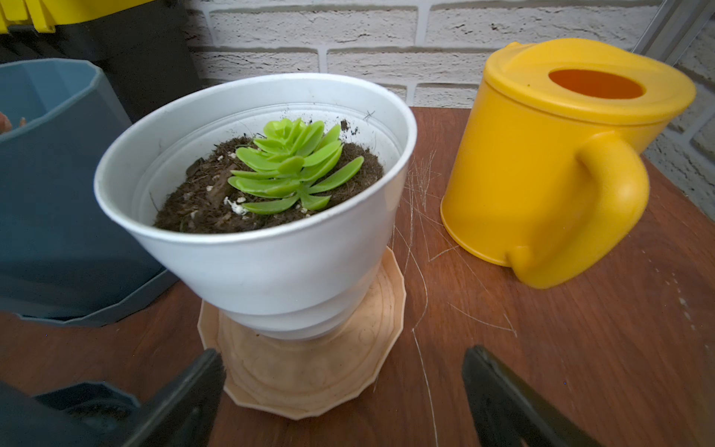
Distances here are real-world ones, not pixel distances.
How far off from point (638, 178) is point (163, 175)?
21.4cm

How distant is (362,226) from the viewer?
84 millimetres

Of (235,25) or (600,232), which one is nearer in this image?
(600,232)

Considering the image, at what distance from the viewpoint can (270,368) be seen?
0.151 metres

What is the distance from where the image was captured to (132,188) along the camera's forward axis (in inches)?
4.00

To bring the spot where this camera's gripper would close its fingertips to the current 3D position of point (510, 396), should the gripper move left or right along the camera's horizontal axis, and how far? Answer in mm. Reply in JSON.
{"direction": "right", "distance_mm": 46}

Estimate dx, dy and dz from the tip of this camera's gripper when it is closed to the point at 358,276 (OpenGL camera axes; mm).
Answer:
(5, 28, -12)

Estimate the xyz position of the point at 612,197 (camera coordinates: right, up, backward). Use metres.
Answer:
(0.117, 0.009, -0.110)

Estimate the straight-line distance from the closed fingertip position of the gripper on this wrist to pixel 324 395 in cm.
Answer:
6.2

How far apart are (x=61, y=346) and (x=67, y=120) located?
154 millimetres

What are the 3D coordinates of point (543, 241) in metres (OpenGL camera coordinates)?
(0.128, -0.013, -0.161)

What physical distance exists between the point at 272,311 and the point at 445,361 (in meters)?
0.118

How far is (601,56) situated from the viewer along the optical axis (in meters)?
0.146

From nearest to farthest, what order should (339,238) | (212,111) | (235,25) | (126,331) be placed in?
1. (339,238)
2. (212,111)
3. (126,331)
4. (235,25)

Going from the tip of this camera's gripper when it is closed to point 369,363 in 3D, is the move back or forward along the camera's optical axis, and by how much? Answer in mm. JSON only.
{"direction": "forward", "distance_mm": 54}

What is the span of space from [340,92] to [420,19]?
0.914ft

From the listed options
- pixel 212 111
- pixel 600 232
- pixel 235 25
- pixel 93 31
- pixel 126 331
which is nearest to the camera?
pixel 600 232

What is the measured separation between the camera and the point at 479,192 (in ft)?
0.574

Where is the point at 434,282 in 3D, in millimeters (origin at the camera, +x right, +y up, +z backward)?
(68, -45, -190)

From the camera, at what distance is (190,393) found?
0.252 feet

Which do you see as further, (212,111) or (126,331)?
(126,331)

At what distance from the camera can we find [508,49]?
0.162 meters

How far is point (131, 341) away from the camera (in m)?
0.171

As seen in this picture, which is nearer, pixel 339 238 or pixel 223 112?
pixel 339 238

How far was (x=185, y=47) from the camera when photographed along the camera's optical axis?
0.359 metres

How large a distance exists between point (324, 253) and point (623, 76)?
0.598 feet

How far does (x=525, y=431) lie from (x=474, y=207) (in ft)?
0.463
